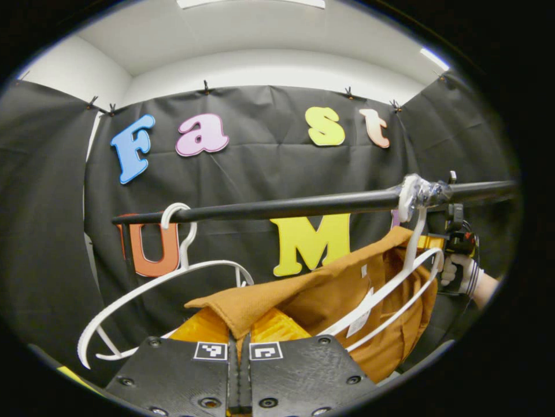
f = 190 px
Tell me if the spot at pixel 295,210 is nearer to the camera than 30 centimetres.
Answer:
Yes.
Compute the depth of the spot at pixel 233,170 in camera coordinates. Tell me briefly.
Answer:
Approximately 62.9 centimetres.
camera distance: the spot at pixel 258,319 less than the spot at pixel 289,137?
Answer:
Yes.
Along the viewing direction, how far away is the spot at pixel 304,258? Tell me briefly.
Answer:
Somewhere near 66.3 centimetres.
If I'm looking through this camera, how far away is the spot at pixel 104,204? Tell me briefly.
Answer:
It's 49.1 centimetres away.
